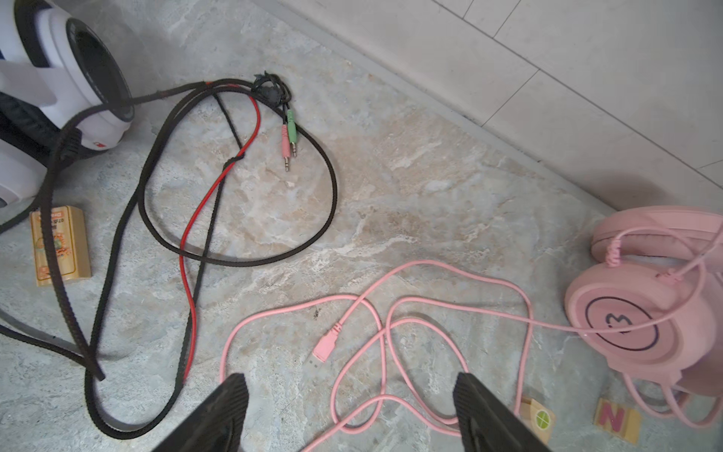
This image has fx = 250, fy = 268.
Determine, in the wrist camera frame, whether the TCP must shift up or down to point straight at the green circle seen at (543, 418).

Down.

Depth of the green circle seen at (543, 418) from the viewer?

Estimated at 26.1 cm.

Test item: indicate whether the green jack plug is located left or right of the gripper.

Left, judging by the image.

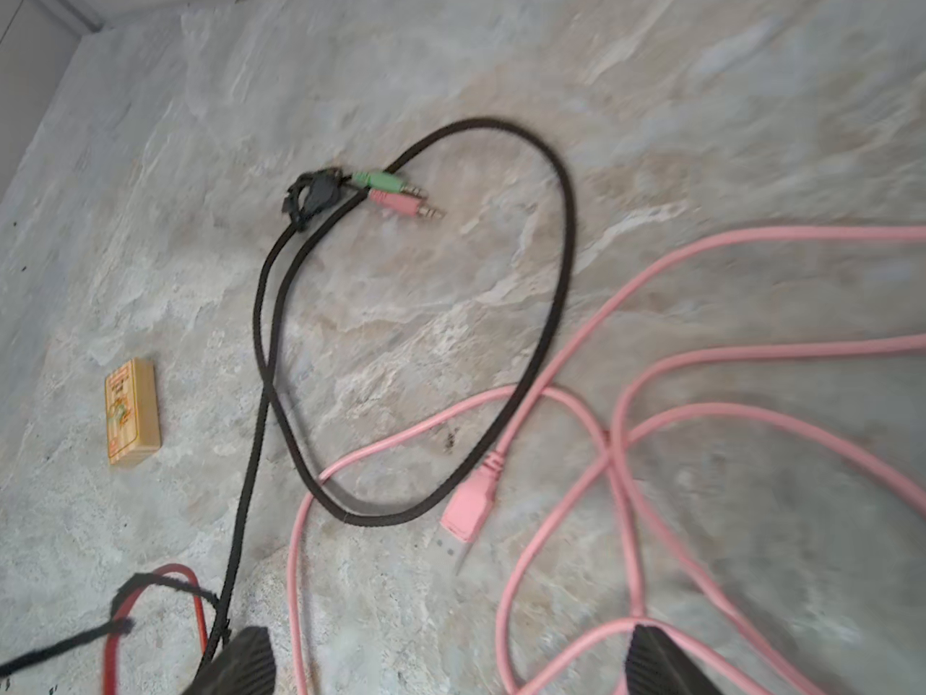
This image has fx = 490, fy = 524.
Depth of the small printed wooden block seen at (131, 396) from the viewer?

Estimated at 30.1 cm.

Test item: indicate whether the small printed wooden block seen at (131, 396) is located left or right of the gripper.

Left, judging by the image.

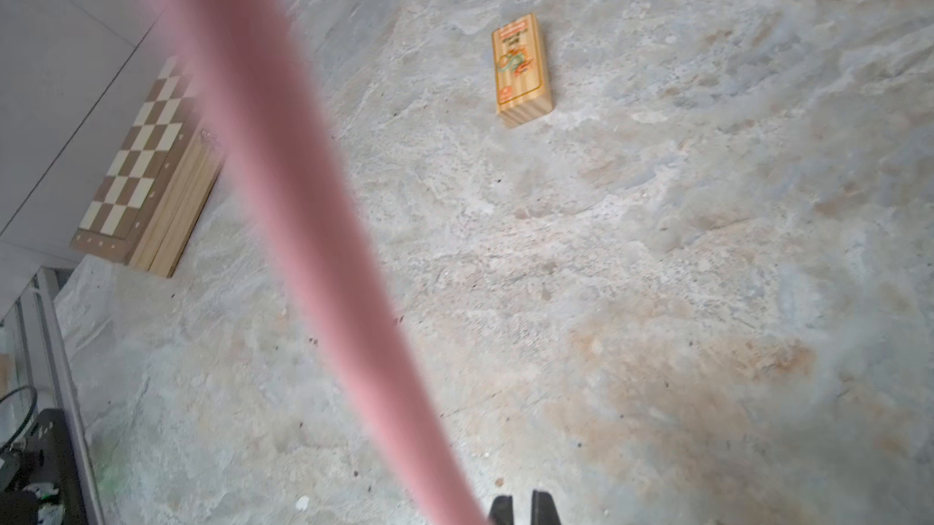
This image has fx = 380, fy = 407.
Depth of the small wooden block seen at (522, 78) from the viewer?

Estimated at 21.5 cm.

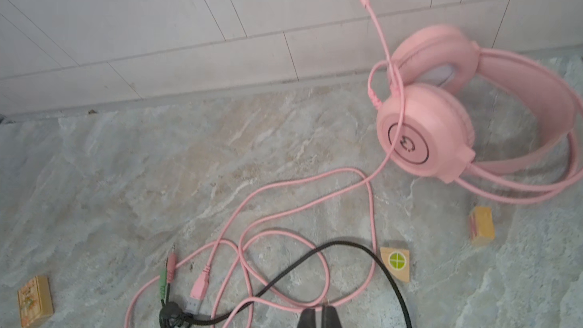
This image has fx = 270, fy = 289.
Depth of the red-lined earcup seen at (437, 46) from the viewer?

Estimated at 29.6 cm.

